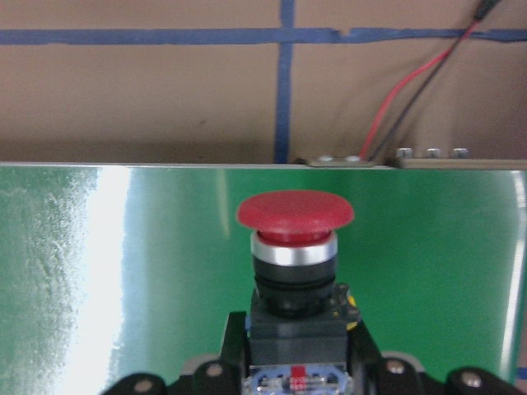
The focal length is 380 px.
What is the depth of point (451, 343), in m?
0.211
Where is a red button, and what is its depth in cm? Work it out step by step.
Position in the image: (294, 216)
Opposite edges: (238, 218), (352, 218)
Apparent size = 352 - 238 = 114 px
Real size ≈ 4.1 cm
Depth = focal length × real size / apparent size = 380 × 4.1 / 114 = 13.7 cm
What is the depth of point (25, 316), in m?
0.215
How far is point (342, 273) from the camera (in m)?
0.207
